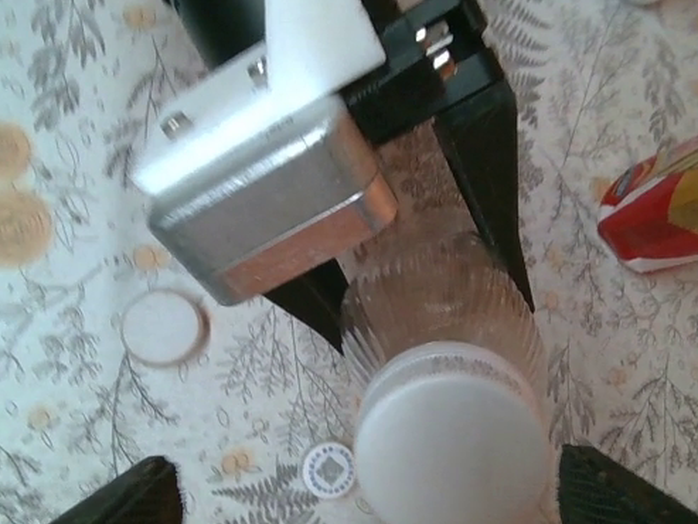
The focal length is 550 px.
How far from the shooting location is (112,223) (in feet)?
0.95

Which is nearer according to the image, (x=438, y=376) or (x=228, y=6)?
(x=438, y=376)

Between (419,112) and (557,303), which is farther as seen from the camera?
(557,303)

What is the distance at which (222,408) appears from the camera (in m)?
0.28

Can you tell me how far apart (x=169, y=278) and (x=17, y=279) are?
7.1 centimetres

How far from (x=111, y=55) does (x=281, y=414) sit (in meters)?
0.22

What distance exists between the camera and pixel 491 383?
0.10 metres

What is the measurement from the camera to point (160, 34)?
31.9cm

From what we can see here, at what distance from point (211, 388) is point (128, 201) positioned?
108mm

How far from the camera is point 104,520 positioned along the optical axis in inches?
2.65

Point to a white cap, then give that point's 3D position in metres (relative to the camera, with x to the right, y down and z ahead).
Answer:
[449,456], at (0.019, 0.037, 0.102)

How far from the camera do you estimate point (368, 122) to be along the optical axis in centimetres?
10.0

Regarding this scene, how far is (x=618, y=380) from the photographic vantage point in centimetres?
35.4

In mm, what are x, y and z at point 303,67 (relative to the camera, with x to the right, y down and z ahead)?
(-7, -32, 93)

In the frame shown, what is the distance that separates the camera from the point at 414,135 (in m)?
0.35

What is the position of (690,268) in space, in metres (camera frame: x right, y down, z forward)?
(0.246, 0.005, 0.390)

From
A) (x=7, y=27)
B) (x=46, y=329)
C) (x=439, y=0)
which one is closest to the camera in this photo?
(x=439, y=0)

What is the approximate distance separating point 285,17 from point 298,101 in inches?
0.51
